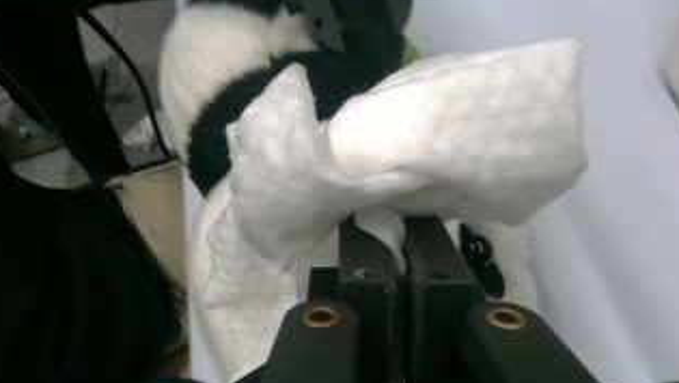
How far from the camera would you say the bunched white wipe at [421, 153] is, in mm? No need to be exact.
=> 85mm, roughly.
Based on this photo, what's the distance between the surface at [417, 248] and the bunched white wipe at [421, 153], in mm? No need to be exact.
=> Roughly 17mm in a straight line.
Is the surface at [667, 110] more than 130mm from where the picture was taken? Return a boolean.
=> true
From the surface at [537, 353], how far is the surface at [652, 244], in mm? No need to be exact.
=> About 224mm.
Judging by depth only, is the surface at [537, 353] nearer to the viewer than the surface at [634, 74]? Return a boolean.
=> true
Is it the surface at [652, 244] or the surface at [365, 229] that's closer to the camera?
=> The surface at [365, 229], I think.
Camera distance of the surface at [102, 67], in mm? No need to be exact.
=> I'd estimate 1479mm.
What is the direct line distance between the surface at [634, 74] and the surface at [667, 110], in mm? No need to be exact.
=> About 34mm apart.
